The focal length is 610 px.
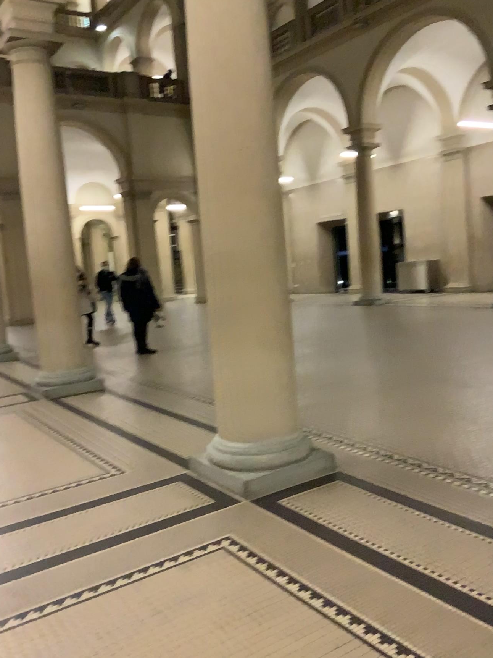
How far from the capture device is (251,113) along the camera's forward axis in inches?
146

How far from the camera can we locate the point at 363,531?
3.14 meters

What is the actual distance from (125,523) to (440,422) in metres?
2.55

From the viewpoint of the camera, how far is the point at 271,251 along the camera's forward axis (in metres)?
3.79

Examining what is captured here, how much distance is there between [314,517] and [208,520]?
23.2 inches

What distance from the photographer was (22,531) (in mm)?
3434

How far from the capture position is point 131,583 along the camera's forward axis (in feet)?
9.22

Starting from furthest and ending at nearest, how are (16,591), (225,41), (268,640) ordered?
(225,41) > (16,591) > (268,640)

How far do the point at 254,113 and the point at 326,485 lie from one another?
2352 millimetres

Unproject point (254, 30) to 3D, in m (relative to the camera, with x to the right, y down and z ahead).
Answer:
(0.05, -1.86, 3.75)

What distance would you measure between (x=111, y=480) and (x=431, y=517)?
2.13m

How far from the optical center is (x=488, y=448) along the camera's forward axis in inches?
163

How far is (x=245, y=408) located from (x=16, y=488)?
166 cm

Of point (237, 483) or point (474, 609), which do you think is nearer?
point (474, 609)

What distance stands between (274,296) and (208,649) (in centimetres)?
210

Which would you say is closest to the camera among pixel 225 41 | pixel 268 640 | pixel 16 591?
pixel 268 640

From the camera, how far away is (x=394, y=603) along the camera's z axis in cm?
249

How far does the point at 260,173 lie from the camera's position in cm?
374

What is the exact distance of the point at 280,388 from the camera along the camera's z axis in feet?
12.9

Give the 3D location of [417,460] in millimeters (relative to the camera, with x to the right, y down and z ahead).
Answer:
(1152, 882, 4119)

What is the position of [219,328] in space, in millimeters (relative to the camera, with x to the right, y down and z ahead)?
(-166, -4, 3839)

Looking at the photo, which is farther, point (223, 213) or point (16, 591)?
point (223, 213)

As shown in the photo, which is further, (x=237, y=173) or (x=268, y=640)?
(x=237, y=173)
